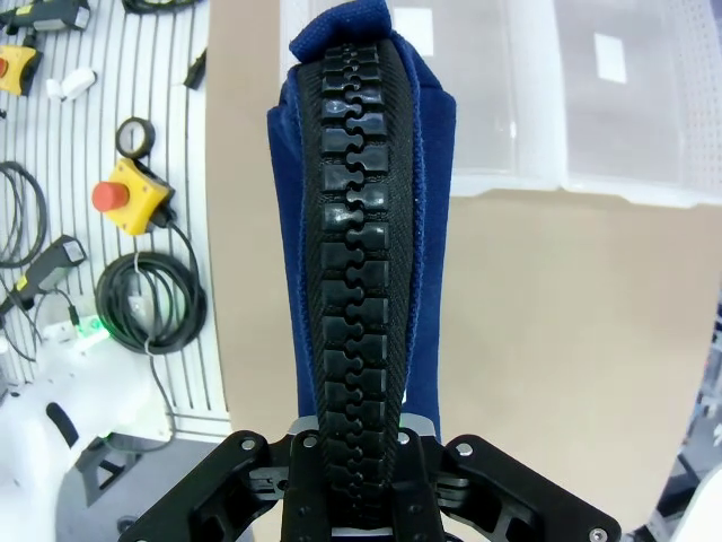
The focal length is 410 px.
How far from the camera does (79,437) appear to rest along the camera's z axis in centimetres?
39.4

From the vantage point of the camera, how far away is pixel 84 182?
511 mm

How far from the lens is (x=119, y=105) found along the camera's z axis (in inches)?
19.11

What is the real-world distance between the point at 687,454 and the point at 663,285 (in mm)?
1866

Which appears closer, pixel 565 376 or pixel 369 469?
pixel 369 469

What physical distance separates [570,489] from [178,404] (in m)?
0.577

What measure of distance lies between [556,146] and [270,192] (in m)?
0.255

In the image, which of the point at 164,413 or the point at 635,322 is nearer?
the point at 635,322

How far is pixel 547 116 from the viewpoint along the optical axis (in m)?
0.289

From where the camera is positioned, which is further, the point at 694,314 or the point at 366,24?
the point at 694,314

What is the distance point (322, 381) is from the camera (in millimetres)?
79

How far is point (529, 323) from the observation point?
0.389m

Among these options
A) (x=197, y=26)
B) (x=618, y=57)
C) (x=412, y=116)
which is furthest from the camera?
(x=197, y=26)

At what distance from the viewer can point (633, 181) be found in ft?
1.148

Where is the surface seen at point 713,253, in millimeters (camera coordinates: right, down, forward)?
(423, -31, 361)

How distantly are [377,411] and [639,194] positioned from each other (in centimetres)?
32.4

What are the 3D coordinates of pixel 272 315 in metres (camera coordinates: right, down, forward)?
(-0.088, 0.036, 0.399)

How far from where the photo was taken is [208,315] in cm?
54.4

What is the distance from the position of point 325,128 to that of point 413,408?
104 millimetres

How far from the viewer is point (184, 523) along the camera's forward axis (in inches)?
2.92

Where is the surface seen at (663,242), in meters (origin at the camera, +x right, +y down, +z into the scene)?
(0.332, -0.041, 0.363)

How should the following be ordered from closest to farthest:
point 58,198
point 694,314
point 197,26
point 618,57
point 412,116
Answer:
point 412,116, point 618,57, point 694,314, point 197,26, point 58,198

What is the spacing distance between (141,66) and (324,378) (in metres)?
0.596
